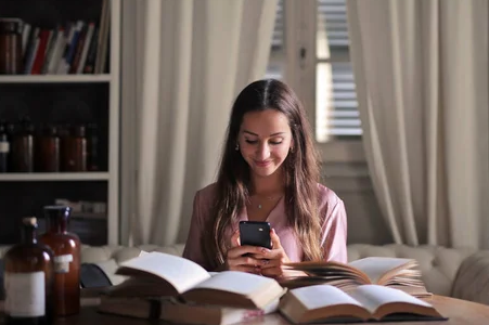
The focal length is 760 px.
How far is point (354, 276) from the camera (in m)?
1.688
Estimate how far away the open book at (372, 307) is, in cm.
147.9
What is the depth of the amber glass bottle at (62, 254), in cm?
149.6
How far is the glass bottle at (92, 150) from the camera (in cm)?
321.9
